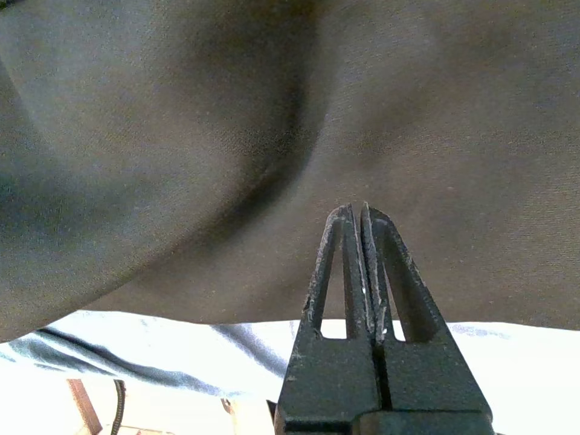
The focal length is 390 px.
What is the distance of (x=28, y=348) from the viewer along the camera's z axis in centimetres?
34.6

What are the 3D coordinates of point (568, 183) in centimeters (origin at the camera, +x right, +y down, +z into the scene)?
(10.6, -1.3, 13.8)

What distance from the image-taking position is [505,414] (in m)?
0.23

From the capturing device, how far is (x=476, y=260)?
16.4 centimetres

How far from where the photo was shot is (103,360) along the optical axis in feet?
1.13

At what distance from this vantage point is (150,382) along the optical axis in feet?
1.14

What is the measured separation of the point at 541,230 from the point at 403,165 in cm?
6.2

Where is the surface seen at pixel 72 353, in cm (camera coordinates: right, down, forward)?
(-18.2, 11.4, 34.1)

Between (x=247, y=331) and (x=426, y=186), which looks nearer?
(x=426, y=186)

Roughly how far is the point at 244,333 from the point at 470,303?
5.91 inches

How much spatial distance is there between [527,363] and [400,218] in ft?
0.40

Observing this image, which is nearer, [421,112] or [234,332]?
[421,112]

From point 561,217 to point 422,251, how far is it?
5.7 centimetres

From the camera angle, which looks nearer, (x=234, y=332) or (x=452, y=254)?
(x=452, y=254)

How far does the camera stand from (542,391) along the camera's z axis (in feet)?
0.69

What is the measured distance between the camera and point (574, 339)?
7.23 inches

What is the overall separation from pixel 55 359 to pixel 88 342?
0.04 meters

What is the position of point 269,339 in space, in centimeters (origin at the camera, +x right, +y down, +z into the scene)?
(-1.3, 8.1, 25.9)

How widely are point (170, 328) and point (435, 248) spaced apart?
0.20 meters

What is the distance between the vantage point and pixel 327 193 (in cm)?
16.3

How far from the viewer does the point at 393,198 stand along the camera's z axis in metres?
0.16
